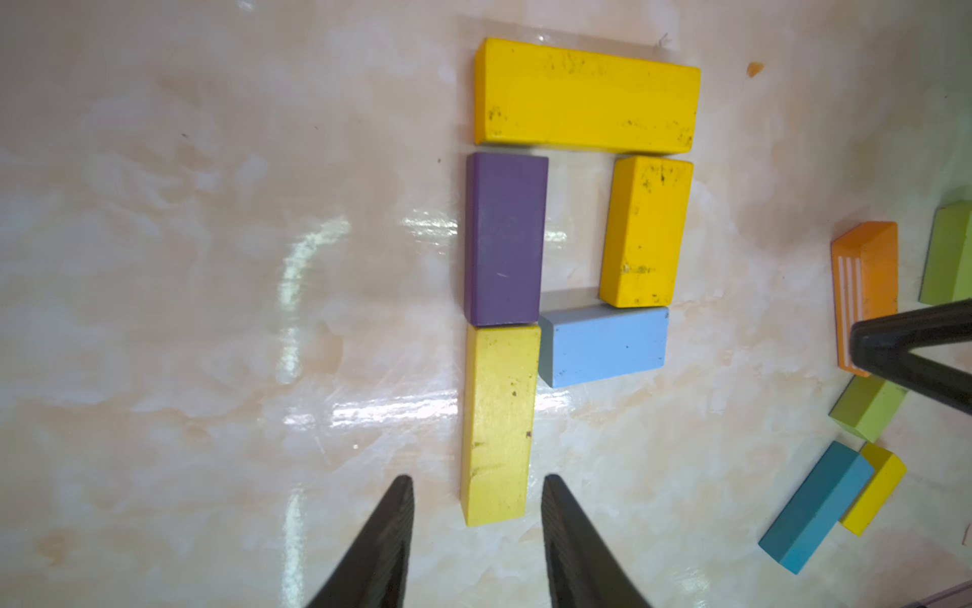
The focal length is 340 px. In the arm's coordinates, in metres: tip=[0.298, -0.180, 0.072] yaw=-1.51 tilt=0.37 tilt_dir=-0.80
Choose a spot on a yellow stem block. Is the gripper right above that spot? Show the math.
Yellow stem block: at (496, 421)
Spot straight below the gripper: (443, 388)
Offset right in the picture: about 0.020 m
Offset up in the picture: about -0.009 m
Picture right, in the arm's axes = (cos(yaw), sin(yaw)) = (cos(-1.51), sin(-1.51)) = (0.061, -0.998)
Picture up, in the arm's axes = (-sin(yaw), cos(yaw)) = (0.998, 0.061)
Move = offset right * picture right + offset up * picture up = 0.020 * (0.061, -0.998) + (-0.009) * (0.998, 0.061) = (-0.008, -0.021) m
Goal = tip + move = (0.298, -0.180) + (-0.008, -0.021) = (0.290, -0.201) m
Length of the move = sqrt((-0.008)^2 + (-0.021)^2) = 0.022 m
Lined up (within 0.02 m)? 0.022 >= 0.02, so no
